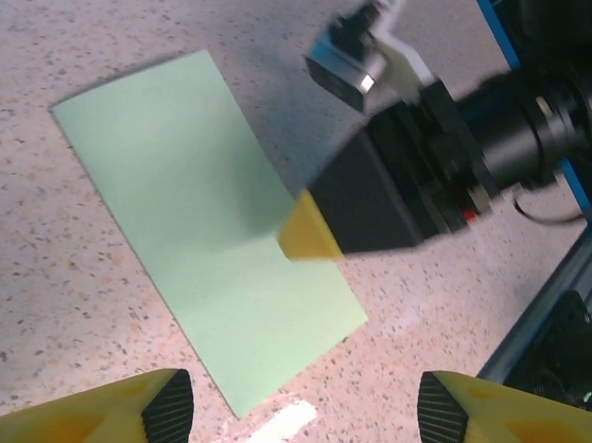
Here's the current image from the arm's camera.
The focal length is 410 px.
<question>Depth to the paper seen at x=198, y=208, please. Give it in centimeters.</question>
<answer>24.5</answer>
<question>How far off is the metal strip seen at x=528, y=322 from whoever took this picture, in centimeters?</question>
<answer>41.7</answer>
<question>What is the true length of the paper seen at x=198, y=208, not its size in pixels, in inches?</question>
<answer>8.1</answer>
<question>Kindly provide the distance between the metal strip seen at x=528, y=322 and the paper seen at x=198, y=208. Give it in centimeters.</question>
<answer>35.5</answer>
